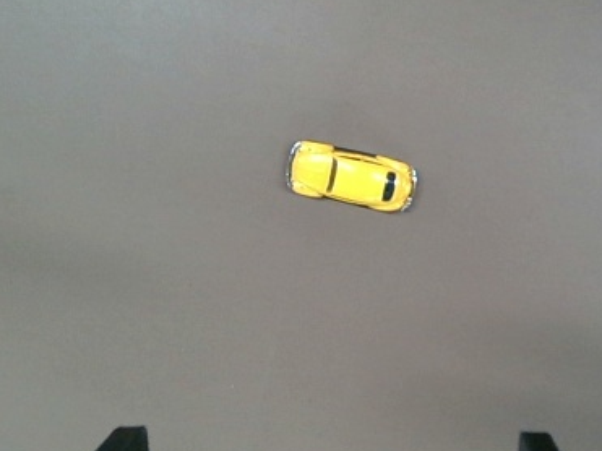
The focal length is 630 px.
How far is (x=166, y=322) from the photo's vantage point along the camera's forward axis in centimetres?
61.1

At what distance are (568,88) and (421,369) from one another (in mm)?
290

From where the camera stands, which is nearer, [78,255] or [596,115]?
[596,115]

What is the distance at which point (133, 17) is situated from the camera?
0.571m

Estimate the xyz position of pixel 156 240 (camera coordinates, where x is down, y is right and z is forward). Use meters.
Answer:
(0.014, -0.131, 0.600)

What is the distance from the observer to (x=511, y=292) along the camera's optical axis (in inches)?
22.12

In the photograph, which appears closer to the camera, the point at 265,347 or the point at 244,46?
the point at 244,46

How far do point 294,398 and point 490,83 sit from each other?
34.4 cm

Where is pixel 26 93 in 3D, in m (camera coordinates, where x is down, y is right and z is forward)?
(-0.119, -0.244, 0.594)

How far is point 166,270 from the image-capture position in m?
0.603

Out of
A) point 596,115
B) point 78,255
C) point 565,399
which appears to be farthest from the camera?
point 78,255

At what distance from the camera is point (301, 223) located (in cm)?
58.0

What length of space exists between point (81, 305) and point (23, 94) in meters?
0.199

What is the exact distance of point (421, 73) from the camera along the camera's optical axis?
0.545m

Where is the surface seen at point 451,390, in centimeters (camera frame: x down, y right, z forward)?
(15.6, 14.3, 58.3)

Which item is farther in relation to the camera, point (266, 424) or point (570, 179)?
point (266, 424)

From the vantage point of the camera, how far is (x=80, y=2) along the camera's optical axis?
0.575 meters

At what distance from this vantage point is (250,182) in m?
0.580

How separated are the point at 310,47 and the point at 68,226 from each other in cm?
27.7

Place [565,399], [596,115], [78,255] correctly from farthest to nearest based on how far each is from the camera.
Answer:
[78,255], [565,399], [596,115]

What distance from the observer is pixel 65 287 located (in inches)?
24.35

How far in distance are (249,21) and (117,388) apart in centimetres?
36.5

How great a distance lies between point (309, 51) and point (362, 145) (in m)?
0.095
